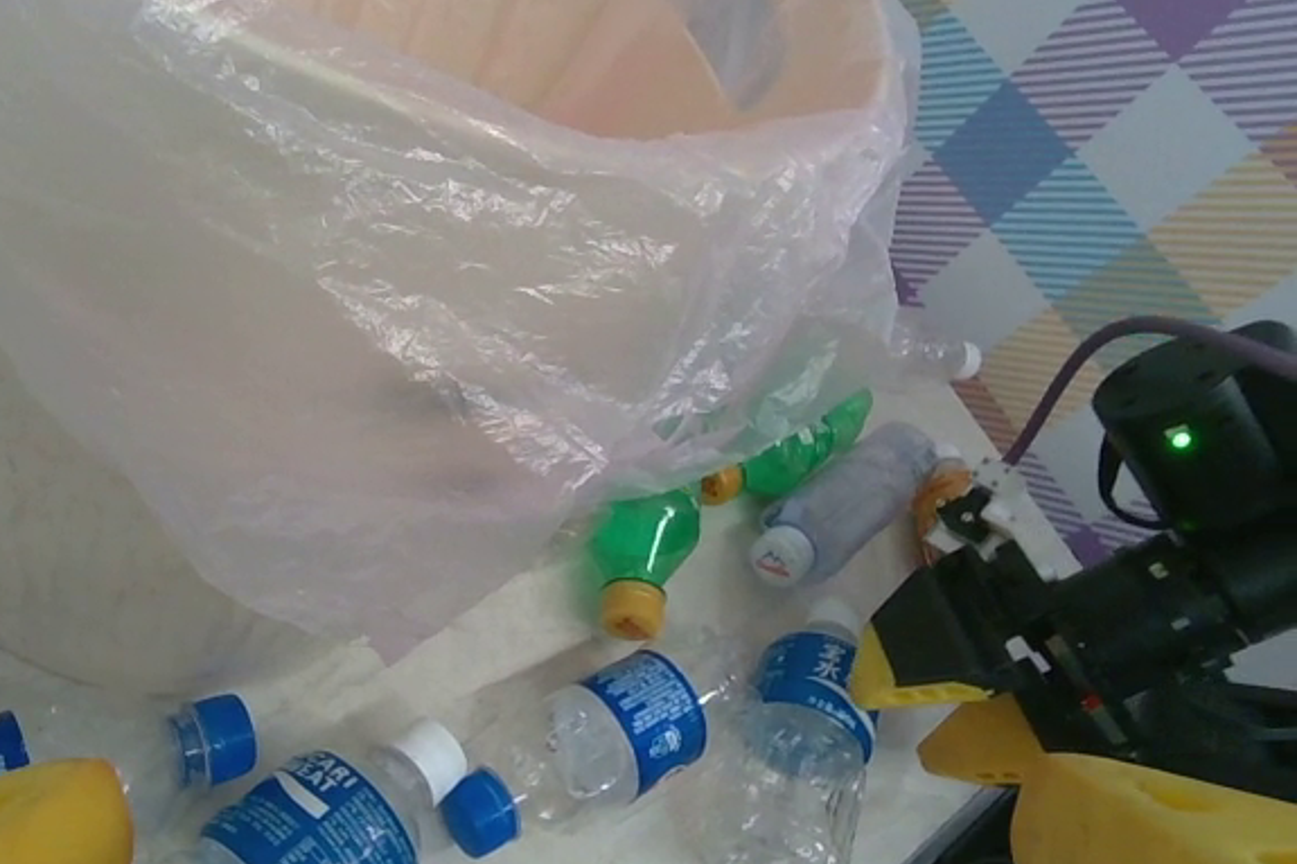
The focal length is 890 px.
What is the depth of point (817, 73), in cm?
23.0
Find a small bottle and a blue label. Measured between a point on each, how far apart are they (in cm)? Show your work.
Small bottle: pixel (817, 526), depth: about 51.4 cm
Blue label: pixel (316, 831), depth: about 28.3 cm
Gap across the image: about 24.2 cm
Depth gap = 51.4 - 28.3 = 23.1 cm
Straight-line distance = sqrt(gap across the image^2 + depth gap^2) = sqrt(24.2^2 + 23.1^2) = 33.5 cm
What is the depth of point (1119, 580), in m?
0.349
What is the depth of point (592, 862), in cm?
38.6
